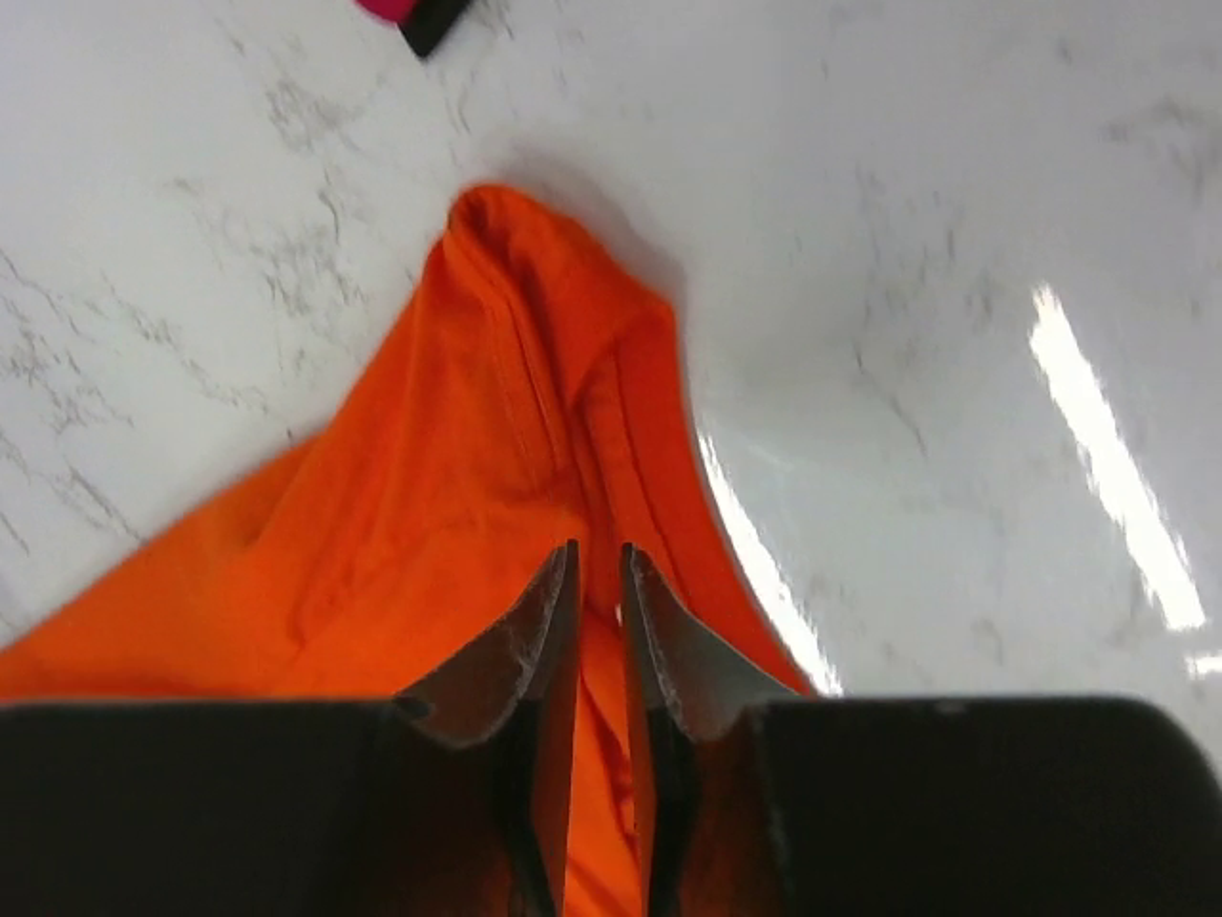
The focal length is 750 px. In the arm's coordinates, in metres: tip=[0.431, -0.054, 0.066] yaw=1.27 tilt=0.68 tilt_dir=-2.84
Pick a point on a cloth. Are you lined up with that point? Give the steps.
Cloth: pixel (510, 425)
Going straight down, the gripper lands at: (683, 483)
Error right in the image ≈ -0.043 m
Error up in the image ≈ 0.015 m
Image right, in the arm's axes = (cos(yaw), sin(yaw)) = (cos(1.27), sin(1.27)) = (0.296, 0.955)
Image up, in the arm's axes = (-sin(yaw), cos(yaw)) = (-0.955, 0.296)
Move = error right * image right + error up * image up = -0.043 * (0.296, 0.955) + 0.015 * (-0.955, 0.296) = (-0.027, -0.037) m
Goal = tip + move = (0.431, -0.054) + (-0.027, -0.037) = (0.404, -0.091) m
Distance to move = sqrt((-0.027)^2 + (-0.037)^2) = 0.046 m
Lined up (within 0.02 m)? 0.046 >= 0.02, so no
